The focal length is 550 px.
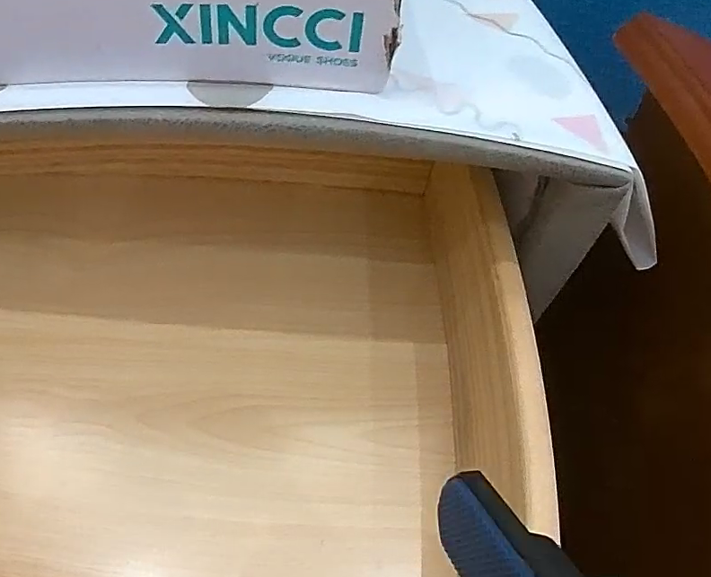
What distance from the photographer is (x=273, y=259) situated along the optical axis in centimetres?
32.5

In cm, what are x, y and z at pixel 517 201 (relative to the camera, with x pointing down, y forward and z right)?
(-4.7, 28.8, 9.0)

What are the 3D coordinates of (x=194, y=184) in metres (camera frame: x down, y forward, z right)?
(-0.069, 0.345, -0.103)

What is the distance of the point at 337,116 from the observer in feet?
0.637

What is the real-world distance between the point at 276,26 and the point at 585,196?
151 millimetres

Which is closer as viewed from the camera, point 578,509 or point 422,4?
point 422,4

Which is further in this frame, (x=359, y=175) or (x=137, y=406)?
(x=359, y=175)

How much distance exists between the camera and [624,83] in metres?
0.621

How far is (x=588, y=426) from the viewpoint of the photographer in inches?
13.71

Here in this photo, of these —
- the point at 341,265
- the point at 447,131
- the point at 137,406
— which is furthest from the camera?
the point at 341,265

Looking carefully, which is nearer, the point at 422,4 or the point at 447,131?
the point at 447,131

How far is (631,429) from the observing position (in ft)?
1.002

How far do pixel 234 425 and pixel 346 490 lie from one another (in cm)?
6.5

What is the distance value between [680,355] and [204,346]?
10.61 inches

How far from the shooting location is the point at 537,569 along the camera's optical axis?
0.077 meters

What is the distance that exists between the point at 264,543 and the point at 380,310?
14.6 cm

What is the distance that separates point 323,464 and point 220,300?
0.108 m

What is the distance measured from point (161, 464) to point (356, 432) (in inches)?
3.96

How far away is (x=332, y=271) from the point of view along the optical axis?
1.079ft

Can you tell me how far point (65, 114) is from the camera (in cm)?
17.7

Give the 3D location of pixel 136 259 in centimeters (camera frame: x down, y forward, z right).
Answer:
(-1.8, 30.5, -12.8)

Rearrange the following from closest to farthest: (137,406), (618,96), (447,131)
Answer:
(447,131), (137,406), (618,96)

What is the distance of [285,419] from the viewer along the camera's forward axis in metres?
0.273
